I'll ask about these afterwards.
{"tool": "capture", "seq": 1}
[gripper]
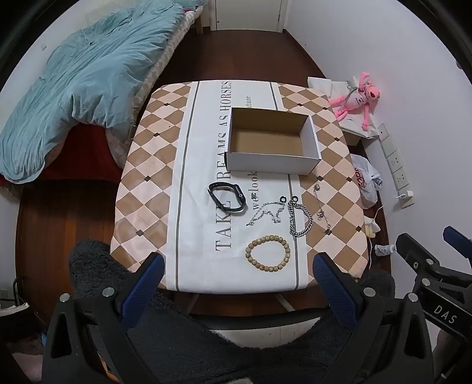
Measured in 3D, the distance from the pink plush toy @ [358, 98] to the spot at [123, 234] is 1141 mm.
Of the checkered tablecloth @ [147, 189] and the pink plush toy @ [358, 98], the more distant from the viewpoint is the pink plush toy.
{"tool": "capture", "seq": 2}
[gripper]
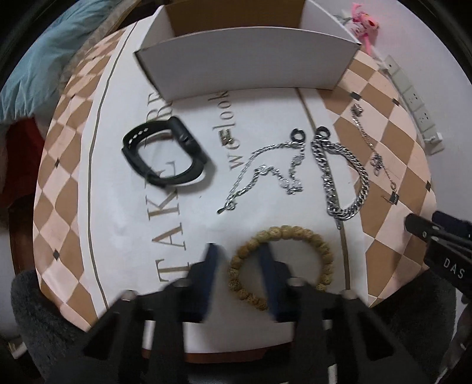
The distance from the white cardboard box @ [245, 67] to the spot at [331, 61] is 79 mm.
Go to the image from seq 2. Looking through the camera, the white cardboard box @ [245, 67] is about 122 mm away.
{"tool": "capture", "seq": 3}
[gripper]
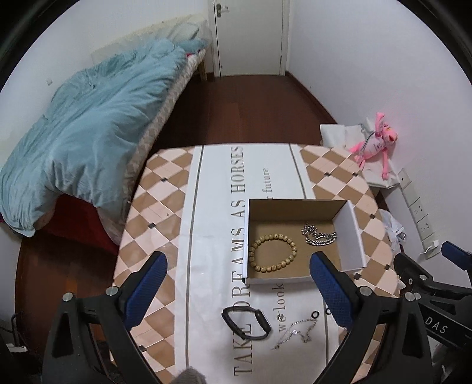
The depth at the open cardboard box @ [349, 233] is 255 mm.
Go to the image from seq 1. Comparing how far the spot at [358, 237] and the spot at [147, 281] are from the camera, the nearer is the spot at [147, 281].
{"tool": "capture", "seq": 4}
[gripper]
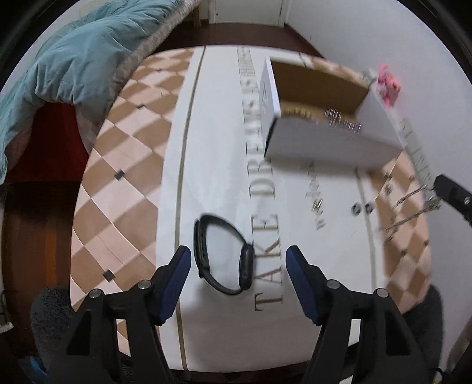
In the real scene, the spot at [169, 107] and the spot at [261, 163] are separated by 162 mm, point to point.
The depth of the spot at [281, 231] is 177 mm.
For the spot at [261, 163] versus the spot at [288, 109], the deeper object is the spot at [288, 109].
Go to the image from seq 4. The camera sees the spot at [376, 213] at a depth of 190 mm.
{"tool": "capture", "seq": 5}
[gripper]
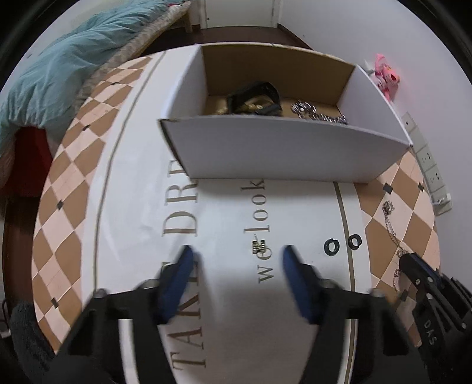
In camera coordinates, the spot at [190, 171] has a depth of 138 mm.
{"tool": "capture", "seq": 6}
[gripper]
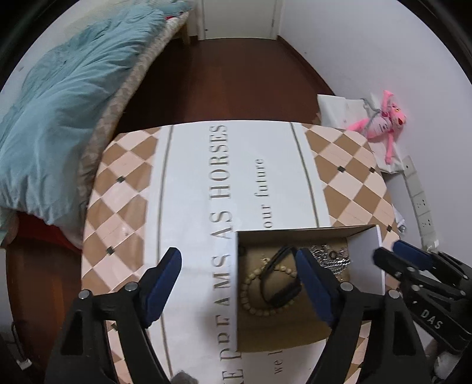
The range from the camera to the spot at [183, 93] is 1010 mm.
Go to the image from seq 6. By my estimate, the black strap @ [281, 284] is 211 mm from the camera.
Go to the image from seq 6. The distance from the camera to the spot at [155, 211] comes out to 244 mm.
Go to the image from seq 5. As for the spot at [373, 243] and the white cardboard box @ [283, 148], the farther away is the spot at [373, 243].
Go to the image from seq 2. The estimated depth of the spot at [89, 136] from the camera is 148 mm.
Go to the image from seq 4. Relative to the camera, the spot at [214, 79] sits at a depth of 254 mm.
